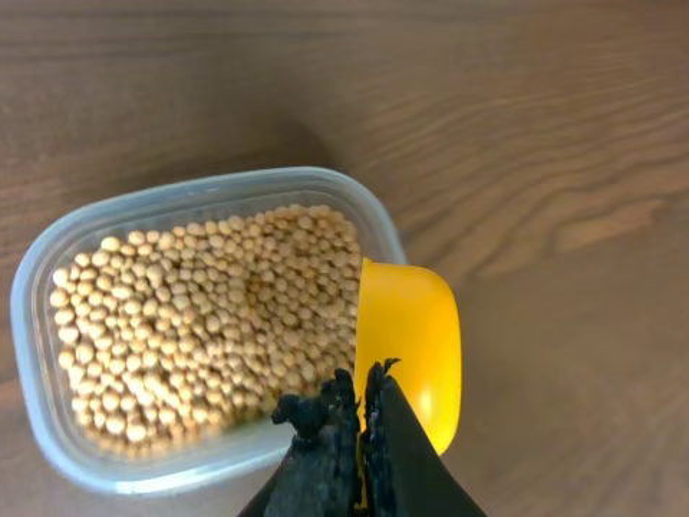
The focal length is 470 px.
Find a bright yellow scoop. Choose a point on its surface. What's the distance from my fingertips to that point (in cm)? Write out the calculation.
Where the fingertips would meet: pixel (352, 427), depth ≈ 9.5 cm
Bright yellow scoop: pixel (406, 303), depth ≈ 13.2 cm
Ahead = object depth − fingertip depth = 13.2 − 9.5 = 3.7 cm
Right of the fingertips ≈ 1.5 cm
Down from the fingertips ≈ -2.1 cm
Total distance = √(ahead² + right² + down²) = √(3.7² + 1.5² + (-2.1)²) = 4.5 cm
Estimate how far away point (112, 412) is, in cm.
18.4
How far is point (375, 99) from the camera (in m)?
0.32
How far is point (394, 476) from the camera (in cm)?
6.1
